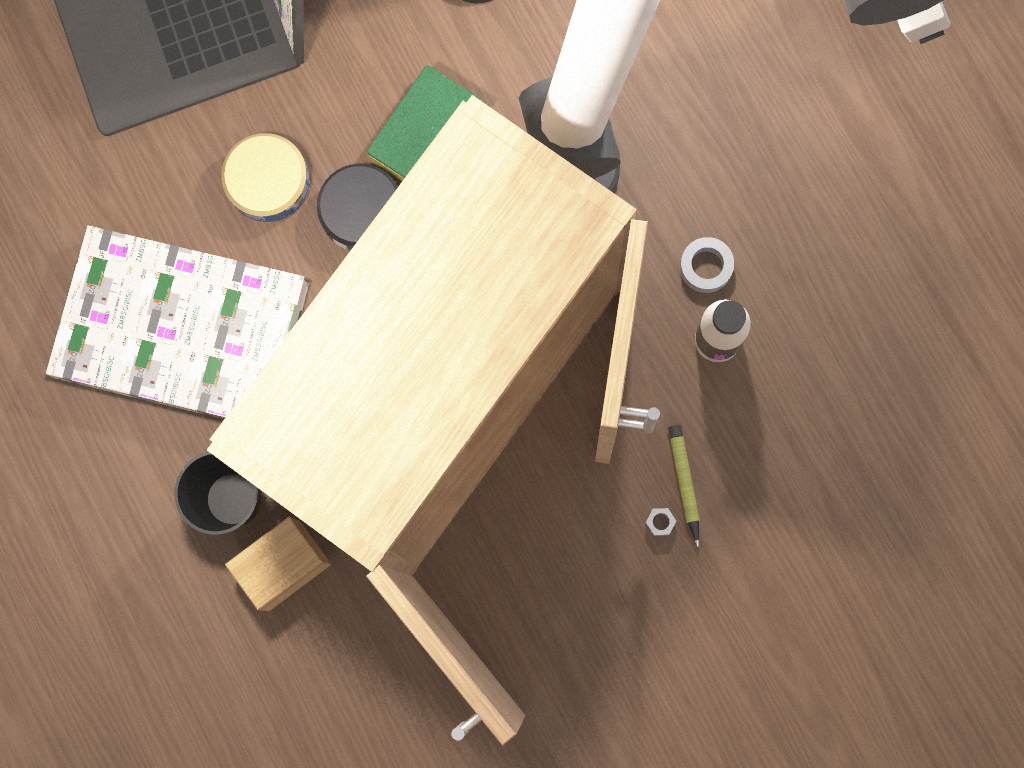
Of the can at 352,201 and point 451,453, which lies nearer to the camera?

point 451,453

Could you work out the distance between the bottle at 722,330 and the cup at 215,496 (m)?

Roughly 0.53 m.

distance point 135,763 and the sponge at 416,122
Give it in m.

They're about 0.69 m apart.

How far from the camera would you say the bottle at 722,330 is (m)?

Around 1.59 m.

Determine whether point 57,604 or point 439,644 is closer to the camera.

Point 439,644 is closer to the camera.

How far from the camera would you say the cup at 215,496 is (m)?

The cup at 215,496 sits about 1.71 m away.

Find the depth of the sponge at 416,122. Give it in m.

I'd estimate 1.72 m.

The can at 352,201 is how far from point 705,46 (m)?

I get 0.39 m.

